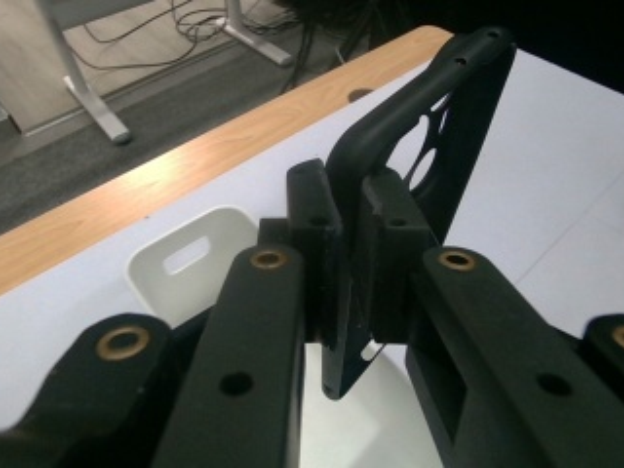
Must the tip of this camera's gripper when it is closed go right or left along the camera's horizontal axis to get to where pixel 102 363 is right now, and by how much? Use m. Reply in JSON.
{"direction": "left", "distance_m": 0.034}

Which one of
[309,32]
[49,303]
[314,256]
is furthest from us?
[309,32]

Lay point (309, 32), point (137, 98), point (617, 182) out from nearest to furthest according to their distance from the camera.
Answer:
1. point (617, 182)
2. point (137, 98)
3. point (309, 32)

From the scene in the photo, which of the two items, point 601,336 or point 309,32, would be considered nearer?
point 601,336

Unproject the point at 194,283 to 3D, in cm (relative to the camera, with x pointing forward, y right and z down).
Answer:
(35.1, -9.8, 4.1)

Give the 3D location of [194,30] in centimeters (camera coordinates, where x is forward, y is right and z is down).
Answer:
(206.9, -58.1, -100.2)

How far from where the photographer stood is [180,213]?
44.6 cm

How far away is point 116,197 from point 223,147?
143 mm

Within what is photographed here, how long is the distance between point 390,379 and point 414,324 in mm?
191

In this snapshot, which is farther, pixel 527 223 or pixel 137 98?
pixel 137 98

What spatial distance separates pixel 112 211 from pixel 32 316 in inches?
5.76

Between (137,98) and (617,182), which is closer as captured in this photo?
(617,182)

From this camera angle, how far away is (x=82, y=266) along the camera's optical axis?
40.2 cm

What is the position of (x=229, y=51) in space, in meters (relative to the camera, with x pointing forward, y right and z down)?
(1.945, -0.383, -0.841)

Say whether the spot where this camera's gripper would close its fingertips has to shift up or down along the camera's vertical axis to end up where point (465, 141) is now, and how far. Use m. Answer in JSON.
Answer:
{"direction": "up", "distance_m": 0.029}

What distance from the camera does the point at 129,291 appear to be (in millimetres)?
385

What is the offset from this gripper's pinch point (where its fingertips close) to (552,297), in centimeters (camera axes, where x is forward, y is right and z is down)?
(27.5, 21.4, 6.2)

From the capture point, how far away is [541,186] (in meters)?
0.469

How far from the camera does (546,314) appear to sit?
0.372 meters

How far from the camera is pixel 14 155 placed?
4.895 ft

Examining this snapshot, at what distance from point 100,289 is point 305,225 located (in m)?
0.358

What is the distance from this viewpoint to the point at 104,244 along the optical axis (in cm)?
41.8

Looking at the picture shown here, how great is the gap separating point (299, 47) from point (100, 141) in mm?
977

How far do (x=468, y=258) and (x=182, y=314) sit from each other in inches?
12.68

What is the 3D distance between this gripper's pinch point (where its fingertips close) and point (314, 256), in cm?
2.2

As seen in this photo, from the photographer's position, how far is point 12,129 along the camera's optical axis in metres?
1.534

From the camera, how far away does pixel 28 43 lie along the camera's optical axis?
77.87 inches
